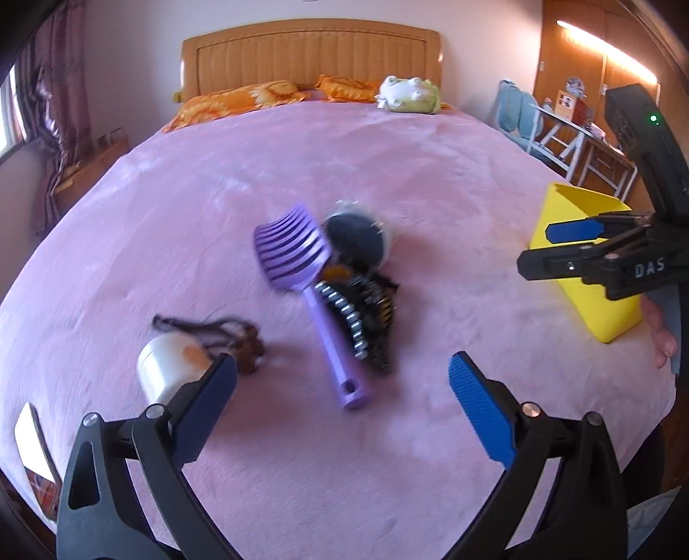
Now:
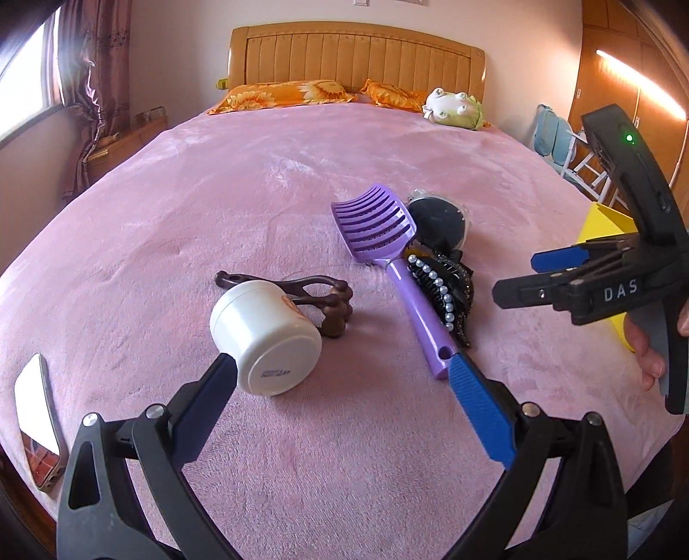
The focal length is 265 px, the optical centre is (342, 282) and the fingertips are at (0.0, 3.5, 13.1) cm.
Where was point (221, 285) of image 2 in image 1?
[159, 328]
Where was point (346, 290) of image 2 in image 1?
[251, 329]
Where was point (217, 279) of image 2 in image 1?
[154, 323]
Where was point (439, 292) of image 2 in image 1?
[347, 320]
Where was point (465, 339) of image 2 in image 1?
[382, 365]
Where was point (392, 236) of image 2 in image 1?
[305, 261]
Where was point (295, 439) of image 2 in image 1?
[214, 468]
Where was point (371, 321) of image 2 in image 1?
[285, 352]
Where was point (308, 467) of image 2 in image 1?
[225, 492]
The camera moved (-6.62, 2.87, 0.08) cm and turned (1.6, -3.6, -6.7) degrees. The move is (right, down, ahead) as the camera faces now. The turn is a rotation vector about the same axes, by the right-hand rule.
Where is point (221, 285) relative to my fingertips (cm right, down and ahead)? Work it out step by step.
In image 1: (159, 328)
Lens distortion: too large to triangulate
Depth ≈ 22.5 cm
Right of the camera ≈ -11.0 cm
Down from the camera ≈ 0.3 cm
From the fingertips = (right, down, depth) − fingertips = (-11.0, 0.3, 22.5) − (0.0, 3.5, 13.1) = (-11.0, -3.2, 9.4) cm
Between the fingers? no
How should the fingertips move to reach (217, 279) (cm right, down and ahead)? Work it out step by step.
In image 1: (154, 323)
Lens distortion: too large to triangulate
Depth ≈ 22.4 cm
Right of the camera ≈ -11.5 cm
Down from the camera ≈ -0.3 cm
From the fingertips = (right, down, depth) − fingertips = (-11.5, -0.3, 22.4) − (0.0, 3.5, 13.1) = (-11.5, -3.8, 9.3) cm
Between the fingers? no
